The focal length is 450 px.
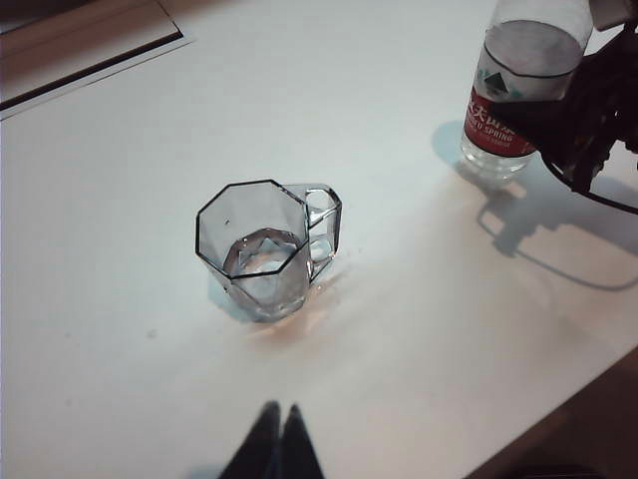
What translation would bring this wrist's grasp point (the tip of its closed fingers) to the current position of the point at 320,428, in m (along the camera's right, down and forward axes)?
(0.004, 0.103, 0.247)

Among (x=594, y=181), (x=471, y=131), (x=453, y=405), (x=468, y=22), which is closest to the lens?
(x=453, y=405)

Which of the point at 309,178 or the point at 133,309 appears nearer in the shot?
the point at 133,309

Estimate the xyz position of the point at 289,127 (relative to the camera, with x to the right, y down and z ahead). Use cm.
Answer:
(-4.1, -12.3, 48.9)

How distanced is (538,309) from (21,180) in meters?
0.513

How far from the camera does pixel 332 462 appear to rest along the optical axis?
33.0 centimetres

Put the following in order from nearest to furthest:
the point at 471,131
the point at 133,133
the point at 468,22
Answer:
the point at 471,131 → the point at 133,133 → the point at 468,22

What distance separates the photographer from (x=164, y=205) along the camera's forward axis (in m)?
0.445

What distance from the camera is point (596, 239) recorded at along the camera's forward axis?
40.9cm

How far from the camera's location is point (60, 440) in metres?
0.344

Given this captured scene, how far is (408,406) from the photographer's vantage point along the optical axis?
1.138 ft

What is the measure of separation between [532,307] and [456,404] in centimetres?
10.7

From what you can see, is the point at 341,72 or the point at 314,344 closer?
the point at 314,344

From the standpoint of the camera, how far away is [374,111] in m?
0.496

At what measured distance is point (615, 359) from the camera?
0.358 meters

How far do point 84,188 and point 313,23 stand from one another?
33.6 cm

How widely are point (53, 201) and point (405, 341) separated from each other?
0.367 metres

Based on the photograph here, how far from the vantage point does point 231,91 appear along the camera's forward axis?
0.518 m

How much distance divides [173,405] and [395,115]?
35.5cm

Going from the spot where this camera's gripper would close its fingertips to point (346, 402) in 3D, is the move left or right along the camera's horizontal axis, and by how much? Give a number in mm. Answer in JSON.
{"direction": "right", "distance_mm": 24}

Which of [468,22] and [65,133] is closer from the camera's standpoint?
[65,133]

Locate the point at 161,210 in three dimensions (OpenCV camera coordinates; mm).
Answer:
(-162, -30, 443)

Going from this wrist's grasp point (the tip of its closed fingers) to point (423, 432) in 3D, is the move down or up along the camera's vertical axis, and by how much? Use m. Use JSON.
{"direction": "down", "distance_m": 0.104}

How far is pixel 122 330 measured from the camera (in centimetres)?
38.5

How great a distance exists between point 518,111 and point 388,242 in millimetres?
152

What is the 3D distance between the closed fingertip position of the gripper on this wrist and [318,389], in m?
0.272

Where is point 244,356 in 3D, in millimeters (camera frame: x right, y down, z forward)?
(-68, 95, 370)
